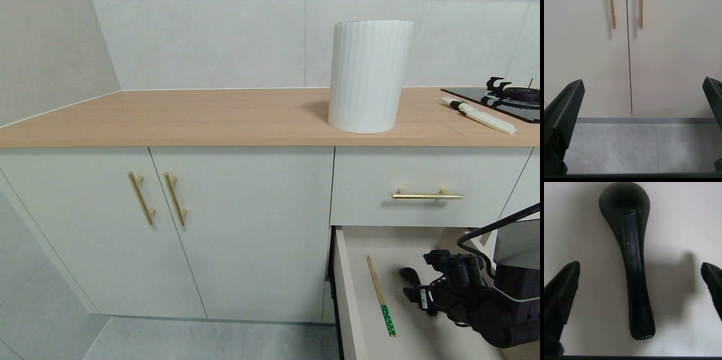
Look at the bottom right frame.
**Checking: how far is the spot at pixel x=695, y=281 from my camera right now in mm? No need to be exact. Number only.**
157

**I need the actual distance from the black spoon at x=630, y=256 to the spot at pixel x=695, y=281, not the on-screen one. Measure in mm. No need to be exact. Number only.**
68

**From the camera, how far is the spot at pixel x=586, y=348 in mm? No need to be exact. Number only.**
153

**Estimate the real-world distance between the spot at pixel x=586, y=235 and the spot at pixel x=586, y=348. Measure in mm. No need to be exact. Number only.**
109

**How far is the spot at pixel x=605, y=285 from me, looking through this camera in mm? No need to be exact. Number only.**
155

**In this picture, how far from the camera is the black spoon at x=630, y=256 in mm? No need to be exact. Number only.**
139

